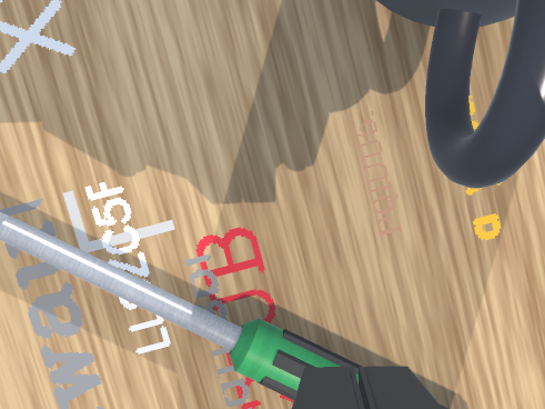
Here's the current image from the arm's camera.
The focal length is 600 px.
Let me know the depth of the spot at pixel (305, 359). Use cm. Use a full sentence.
From where the picture was taken, the spot at pixel (305, 359) is about 15.6 centimeters away.
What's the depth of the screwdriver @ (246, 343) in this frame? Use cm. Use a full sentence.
The camera sees the screwdriver @ (246, 343) at a depth of 15.4 centimeters.
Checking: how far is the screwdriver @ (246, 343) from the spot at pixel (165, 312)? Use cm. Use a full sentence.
The distance from the screwdriver @ (246, 343) to the spot at pixel (165, 312) is 2.2 centimeters.
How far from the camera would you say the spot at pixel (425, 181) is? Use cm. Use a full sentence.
The distance from the camera to the spot at pixel (425, 181) is 16.2 centimeters.
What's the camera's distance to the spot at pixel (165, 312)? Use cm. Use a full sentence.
Looking through the camera, the spot at pixel (165, 312) is about 15.6 centimeters away.
